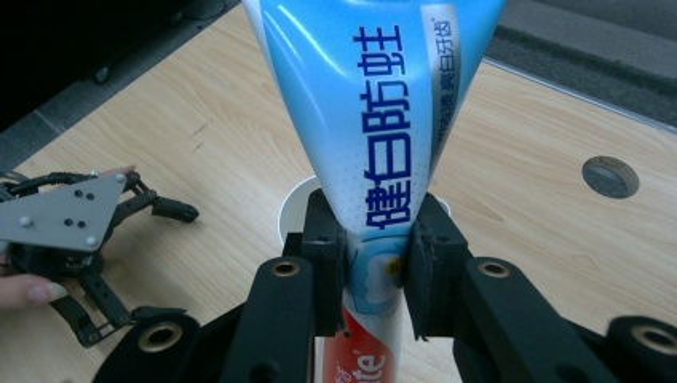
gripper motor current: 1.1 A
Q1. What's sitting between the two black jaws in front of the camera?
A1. a toothpaste tube

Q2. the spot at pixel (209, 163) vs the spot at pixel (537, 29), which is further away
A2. the spot at pixel (537, 29)

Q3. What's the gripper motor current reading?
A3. 1.1 A

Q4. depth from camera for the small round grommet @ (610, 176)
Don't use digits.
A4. thirty-four centimetres

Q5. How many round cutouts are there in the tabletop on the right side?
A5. one

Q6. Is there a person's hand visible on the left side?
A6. Yes, part of a hand shows at the left edge.

